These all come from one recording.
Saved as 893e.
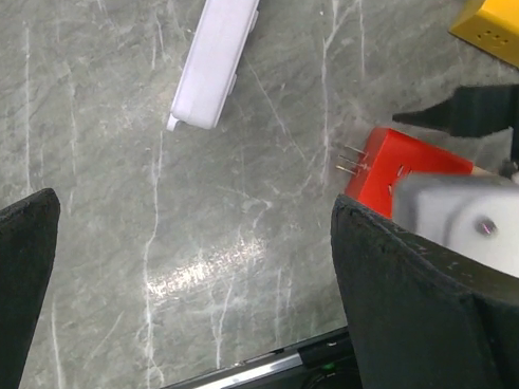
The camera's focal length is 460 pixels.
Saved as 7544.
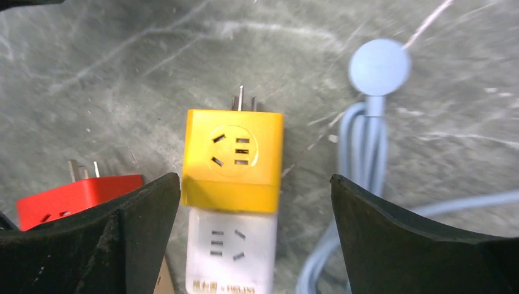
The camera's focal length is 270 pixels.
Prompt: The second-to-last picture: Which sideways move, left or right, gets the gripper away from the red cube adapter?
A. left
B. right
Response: A

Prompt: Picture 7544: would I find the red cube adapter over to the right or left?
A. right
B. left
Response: B

